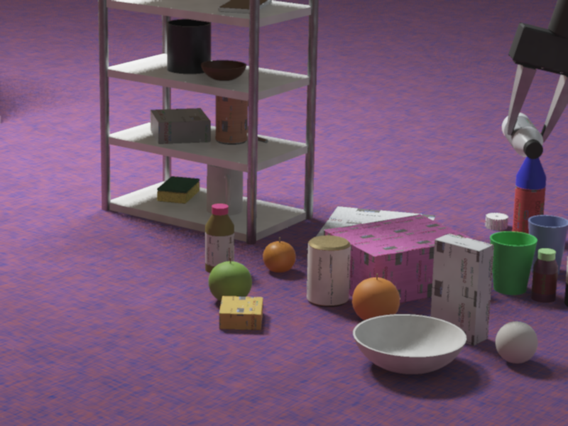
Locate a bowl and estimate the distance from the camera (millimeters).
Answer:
[224, 69], 2930 millimeters

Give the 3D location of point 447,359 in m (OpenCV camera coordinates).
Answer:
(0.252, 0.226, 2.309)

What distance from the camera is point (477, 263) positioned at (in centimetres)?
241.9

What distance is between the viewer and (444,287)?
8.112 ft

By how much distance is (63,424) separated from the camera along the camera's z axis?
2.144 metres

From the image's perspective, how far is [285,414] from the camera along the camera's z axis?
219.1 centimetres

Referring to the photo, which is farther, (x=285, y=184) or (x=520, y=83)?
(x=285, y=184)

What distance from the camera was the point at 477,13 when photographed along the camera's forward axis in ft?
18.285

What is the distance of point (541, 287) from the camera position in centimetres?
265.3

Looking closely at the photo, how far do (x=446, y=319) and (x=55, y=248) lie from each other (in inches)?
32.50

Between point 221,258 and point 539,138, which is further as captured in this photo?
point 221,258

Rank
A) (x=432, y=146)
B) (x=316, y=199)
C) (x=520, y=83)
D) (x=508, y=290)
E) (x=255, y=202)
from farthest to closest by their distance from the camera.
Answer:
(x=432, y=146) > (x=316, y=199) > (x=255, y=202) > (x=508, y=290) > (x=520, y=83)

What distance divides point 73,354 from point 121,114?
163.0cm

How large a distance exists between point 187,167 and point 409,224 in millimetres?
843

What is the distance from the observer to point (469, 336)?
246.1 centimetres

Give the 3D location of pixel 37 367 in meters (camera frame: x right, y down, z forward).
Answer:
(-0.385, 0.241, 2.339)

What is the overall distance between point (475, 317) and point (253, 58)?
705 mm

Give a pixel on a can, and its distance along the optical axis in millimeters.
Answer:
(328, 270), 2593 millimeters

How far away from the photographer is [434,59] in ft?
15.505
